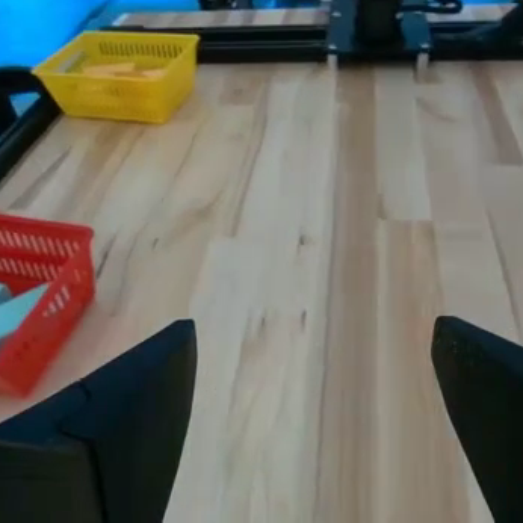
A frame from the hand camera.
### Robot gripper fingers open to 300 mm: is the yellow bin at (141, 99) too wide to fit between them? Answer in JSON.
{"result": false}

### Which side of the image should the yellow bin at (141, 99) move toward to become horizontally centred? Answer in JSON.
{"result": "right"}

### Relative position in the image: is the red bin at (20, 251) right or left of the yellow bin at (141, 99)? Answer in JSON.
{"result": "left"}

